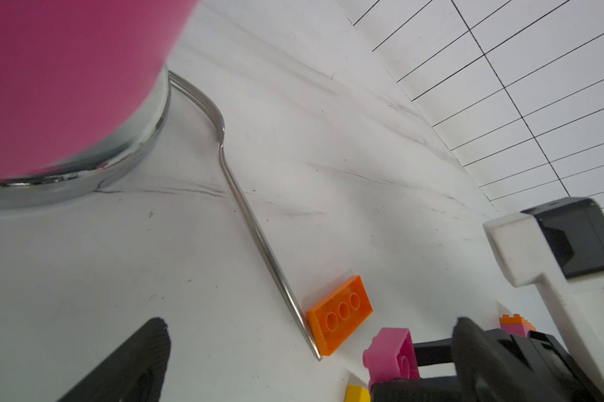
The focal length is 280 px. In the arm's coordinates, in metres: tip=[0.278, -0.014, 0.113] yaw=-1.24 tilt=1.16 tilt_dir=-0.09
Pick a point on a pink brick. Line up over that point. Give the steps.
Pink brick: pixel (390, 353)
Going straight down, the gripper lands at: (191, 335)
Error right in the picture ≈ 0.088 m
Error up in the picture ≈ -0.008 m
Picture right, in the arm's axes = (cos(yaw), sin(yaw)) = (cos(-1.24), sin(-1.24)) = (0.325, -0.946)
Picture up, in the arm's axes = (-sin(yaw), cos(yaw)) = (0.946, 0.325)
Move = error right × picture right + error up × picture up = 0.088 × (0.325, -0.946) + (-0.008) × (0.946, 0.325) = (0.021, -0.086) m
Goal = tip + move = (0.278, -0.014) + (0.021, -0.086) = (0.299, -0.100) m
Distance to move = √(0.021² + (-0.086)²) = 0.089 m
Lined up before the move (within 0.02 m)? 0.089 ≥ 0.02, so no
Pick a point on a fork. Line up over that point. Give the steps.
Fork: pixel (241, 199)
Going straight down, the gripper lands at: (191, 335)
Error right in the picture ≈ 0.018 m
Error up in the picture ≈ 0.084 m
Picture right, in the arm's axes = (cos(yaw), sin(yaw)) = (cos(-1.24), sin(-1.24)) = (0.325, -0.946)
Picture up, in the arm's axes = (-sin(yaw), cos(yaw)) = (0.946, 0.325)
Move = error right × picture right + error up × picture up = 0.018 × (0.325, -0.946) + 0.084 × (0.946, 0.325) = (0.085, 0.010) m
Goal = tip + move = (0.278, -0.014) + (0.085, 0.010) = (0.363, -0.004) m
Distance to move = √(0.085² + 0.010²) = 0.086 m
Lined up before the move (within 0.02 m)? 0.086 ≥ 0.02, so no
